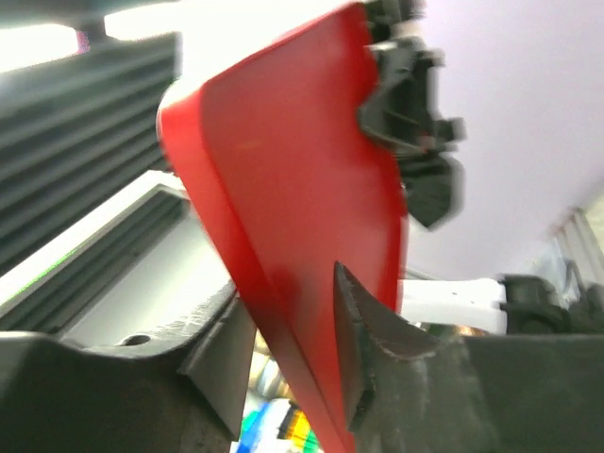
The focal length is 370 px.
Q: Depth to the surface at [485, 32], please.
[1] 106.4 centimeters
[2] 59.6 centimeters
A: 2
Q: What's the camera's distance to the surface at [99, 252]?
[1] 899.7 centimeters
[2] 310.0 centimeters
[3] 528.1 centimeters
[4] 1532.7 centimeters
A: 2
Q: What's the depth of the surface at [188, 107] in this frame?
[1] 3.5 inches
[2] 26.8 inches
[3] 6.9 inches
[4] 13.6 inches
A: 1
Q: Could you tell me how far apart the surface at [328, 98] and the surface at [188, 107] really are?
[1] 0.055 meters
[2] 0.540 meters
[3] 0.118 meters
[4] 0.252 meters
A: 3
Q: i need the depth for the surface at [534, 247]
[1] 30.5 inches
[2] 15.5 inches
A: 1
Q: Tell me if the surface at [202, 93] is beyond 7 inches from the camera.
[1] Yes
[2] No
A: 2
